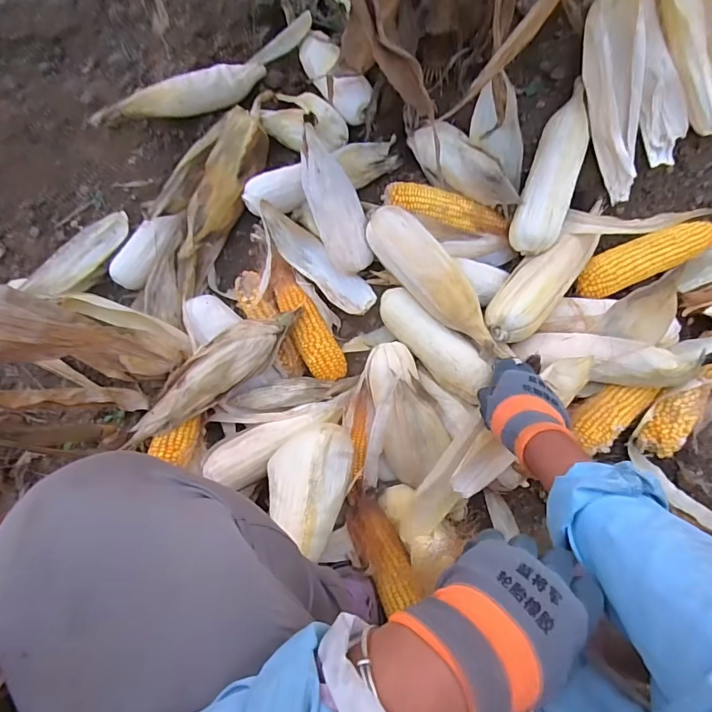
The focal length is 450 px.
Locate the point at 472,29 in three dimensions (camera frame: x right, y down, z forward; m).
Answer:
(0.148, -0.412, 0.567)

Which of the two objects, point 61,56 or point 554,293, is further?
point 61,56

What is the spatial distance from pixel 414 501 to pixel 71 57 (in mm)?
860

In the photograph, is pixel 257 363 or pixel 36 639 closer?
pixel 36 639

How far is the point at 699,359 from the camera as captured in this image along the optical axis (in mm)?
531

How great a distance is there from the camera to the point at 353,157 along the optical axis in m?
0.619

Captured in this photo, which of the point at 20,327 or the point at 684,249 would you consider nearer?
the point at 20,327

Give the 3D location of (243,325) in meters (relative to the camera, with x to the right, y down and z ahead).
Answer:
(-0.148, -0.040, 0.591)

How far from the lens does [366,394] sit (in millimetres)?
602

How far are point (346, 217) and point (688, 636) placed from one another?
51.7 centimetres

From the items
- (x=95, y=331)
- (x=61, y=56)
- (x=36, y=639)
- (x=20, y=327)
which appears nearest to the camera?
(x=36, y=639)

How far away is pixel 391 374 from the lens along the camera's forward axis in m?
0.569

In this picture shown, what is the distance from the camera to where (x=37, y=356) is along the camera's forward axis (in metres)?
0.326

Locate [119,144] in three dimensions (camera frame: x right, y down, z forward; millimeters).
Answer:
(-379, -338, 718)

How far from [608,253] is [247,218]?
500 millimetres

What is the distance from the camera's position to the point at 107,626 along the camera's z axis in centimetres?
25.1

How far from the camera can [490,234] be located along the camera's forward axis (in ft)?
1.973

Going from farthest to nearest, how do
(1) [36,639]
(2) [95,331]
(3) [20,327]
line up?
(2) [95,331] → (3) [20,327] → (1) [36,639]

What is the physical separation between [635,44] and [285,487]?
2.191ft

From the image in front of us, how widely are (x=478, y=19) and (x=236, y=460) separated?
63.7 cm

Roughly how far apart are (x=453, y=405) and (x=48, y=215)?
28.40 inches

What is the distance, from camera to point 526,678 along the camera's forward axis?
0.241m

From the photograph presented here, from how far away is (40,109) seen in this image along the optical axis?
0.725m
